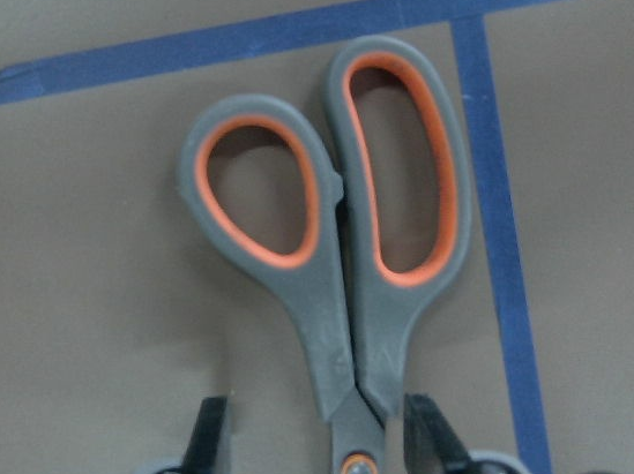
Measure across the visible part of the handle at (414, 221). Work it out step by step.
Physical span ≈ 3.5 cm
Opposite edges: (350, 229), (469, 215)
Apparent span = √((469 - 350)² + (229 - 215)²) = 120 px
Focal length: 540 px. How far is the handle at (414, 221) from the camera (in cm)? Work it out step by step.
Depth = focal length · physical span / apparent span = 540 · 3.5 / 120 = 15.8 cm
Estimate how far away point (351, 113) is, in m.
0.15
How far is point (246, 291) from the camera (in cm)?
15.5
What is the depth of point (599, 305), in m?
0.16
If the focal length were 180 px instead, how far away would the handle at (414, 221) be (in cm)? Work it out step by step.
Depth = focal length · physical span / apparent span = 180 · 3.5 / 120 = 5.2 cm
